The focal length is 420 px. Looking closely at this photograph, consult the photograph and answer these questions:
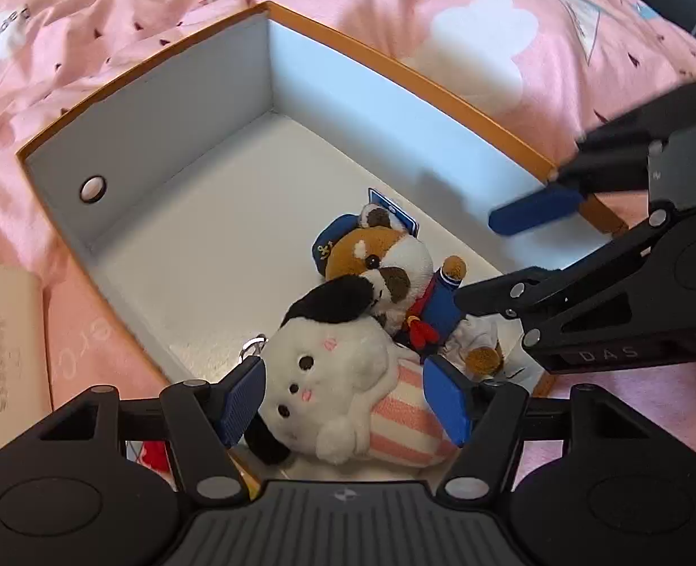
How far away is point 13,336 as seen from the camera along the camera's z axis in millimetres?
219

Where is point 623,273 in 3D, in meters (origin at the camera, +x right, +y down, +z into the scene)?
(0.098, -0.002, 0.128)

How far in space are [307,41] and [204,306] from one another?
207 mm

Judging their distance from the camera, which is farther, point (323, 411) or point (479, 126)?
point (479, 126)

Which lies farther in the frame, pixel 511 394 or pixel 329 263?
pixel 329 263

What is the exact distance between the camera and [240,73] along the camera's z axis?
30.3 cm

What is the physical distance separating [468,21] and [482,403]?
33.9 cm

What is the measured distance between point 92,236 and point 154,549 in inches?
12.11

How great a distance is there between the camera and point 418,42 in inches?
13.11

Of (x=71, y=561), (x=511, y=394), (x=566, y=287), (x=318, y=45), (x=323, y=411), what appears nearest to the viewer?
(x=71, y=561)

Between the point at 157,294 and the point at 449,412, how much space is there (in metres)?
0.24

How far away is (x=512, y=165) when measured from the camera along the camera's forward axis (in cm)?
23.8

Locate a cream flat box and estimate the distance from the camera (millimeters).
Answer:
[9, 350], 211 millimeters

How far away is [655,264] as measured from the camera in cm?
10.8

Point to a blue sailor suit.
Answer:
(444, 301)

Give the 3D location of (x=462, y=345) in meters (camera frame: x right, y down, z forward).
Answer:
(0.068, 0.037, 0.243)

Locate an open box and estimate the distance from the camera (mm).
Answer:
(354, 56), 258 mm

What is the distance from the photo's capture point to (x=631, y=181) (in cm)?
15.1

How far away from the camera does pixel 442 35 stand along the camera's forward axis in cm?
32.1

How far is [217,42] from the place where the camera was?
0.857ft

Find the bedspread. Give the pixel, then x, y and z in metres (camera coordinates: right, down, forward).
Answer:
(60, 28), at (-0.356, -0.310, 0.361)
